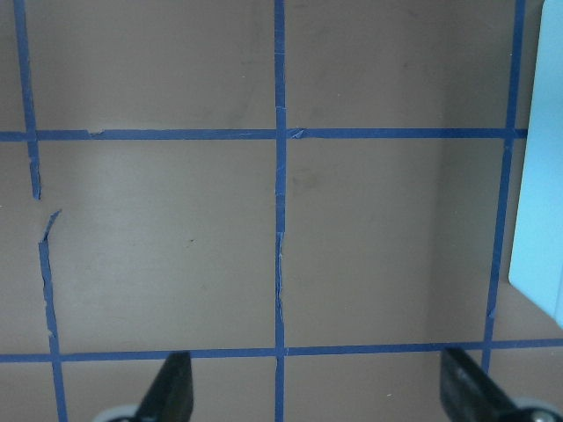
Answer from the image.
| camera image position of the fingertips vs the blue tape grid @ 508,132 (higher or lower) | lower |
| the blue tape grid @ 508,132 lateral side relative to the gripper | right |
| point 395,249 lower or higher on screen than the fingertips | higher |
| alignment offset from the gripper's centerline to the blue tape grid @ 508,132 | 0.22 metres to the right, 0.11 metres up |
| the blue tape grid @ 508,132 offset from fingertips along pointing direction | 0.28 metres |
